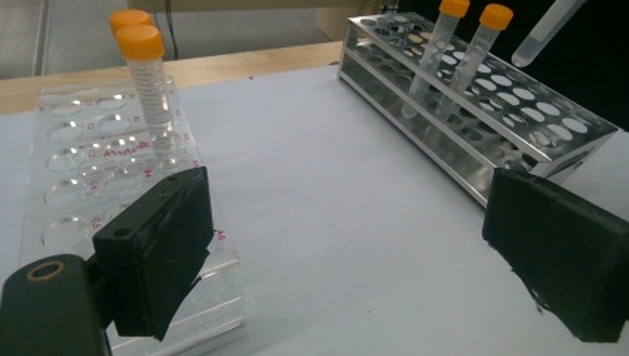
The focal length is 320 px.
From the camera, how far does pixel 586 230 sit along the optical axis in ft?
0.218

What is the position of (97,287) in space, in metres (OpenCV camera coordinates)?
(-0.041, 0.021, 0.061)

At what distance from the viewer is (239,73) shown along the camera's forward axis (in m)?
0.419

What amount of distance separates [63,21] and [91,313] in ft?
8.241

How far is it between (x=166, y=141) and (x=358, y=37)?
0.833ft

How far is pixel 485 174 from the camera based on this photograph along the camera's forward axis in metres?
0.270

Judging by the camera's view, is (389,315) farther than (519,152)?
No

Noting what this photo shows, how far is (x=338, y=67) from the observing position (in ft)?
1.269

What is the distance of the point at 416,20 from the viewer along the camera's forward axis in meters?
0.370

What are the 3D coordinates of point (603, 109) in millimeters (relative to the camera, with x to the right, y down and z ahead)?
(770, -185, 853)

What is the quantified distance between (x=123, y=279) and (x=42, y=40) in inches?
89.26

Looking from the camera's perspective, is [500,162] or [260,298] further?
[500,162]

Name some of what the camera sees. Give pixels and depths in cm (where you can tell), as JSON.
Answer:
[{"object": "clear rack", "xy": [89, 156]}, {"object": "metal rack", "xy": [481, 111], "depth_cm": 24.6}]

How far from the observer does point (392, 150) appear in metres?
0.316

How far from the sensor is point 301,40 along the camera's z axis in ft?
6.884

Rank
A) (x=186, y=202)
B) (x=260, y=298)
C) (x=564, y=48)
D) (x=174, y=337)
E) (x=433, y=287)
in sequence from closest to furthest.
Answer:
(x=186, y=202), (x=174, y=337), (x=260, y=298), (x=433, y=287), (x=564, y=48)

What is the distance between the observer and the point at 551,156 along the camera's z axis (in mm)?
217

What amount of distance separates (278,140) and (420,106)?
13.6 cm
